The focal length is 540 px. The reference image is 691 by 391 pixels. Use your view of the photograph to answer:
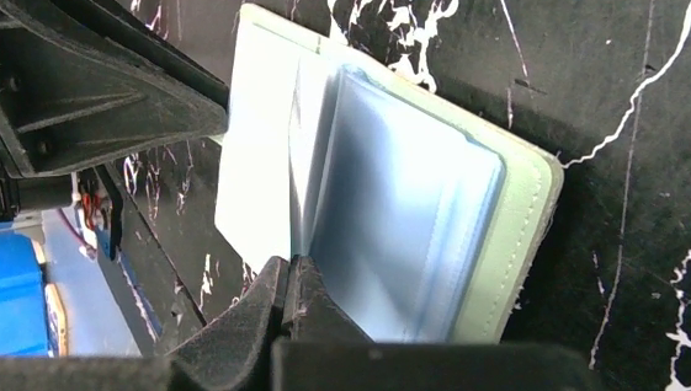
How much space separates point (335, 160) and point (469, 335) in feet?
0.228

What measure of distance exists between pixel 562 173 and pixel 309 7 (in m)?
0.112

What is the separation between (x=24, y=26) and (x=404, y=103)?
0.126m

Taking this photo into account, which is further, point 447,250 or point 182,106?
point 182,106

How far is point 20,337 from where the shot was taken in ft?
2.590

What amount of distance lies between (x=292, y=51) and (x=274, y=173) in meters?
0.045

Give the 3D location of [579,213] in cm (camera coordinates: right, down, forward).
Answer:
(5.3, 0.4, 12.4)

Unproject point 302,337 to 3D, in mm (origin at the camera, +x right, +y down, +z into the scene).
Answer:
(-7, 23, 84)

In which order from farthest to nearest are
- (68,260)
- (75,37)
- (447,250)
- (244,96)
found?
(68,260) → (244,96) → (75,37) → (447,250)

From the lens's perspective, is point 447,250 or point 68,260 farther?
point 68,260

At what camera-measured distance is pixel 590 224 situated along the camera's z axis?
0.122 meters

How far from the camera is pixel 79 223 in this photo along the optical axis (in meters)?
0.558

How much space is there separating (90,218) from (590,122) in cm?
46.8

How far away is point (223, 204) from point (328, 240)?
0.224ft

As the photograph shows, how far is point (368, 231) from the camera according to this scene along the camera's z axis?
16.2 cm

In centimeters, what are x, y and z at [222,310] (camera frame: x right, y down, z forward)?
(-6.8, 6.3, 28.8)

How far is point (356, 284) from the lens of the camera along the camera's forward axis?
17.0 centimetres

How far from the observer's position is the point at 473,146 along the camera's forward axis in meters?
0.128

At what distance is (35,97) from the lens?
0.632ft

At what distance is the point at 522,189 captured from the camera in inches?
4.69

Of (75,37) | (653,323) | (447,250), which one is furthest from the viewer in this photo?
(75,37)

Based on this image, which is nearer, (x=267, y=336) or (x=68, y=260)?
(x=267, y=336)

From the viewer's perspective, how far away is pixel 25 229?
788 millimetres
